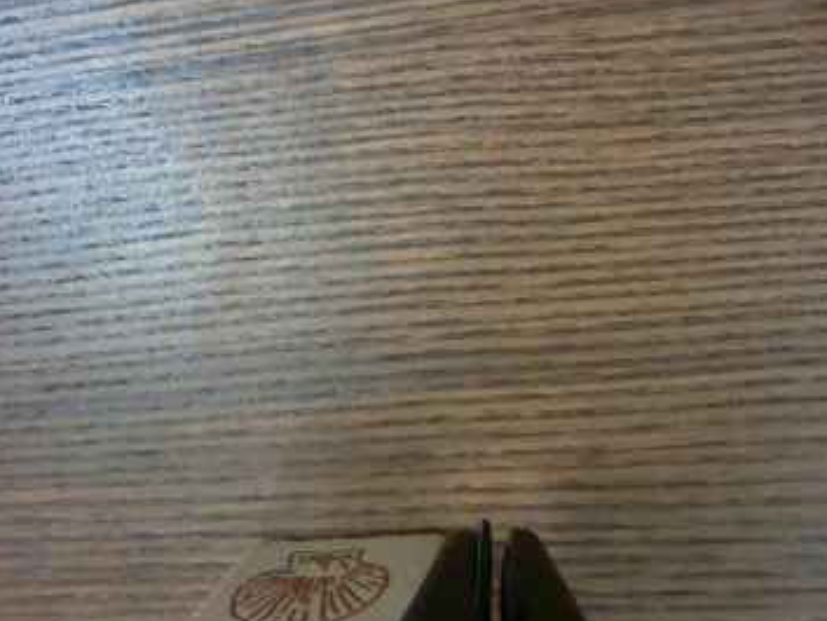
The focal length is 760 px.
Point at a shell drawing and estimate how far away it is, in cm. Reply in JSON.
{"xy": [310, 594], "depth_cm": 9.9}
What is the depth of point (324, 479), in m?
0.115
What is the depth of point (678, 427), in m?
0.109
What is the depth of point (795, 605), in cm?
11.1
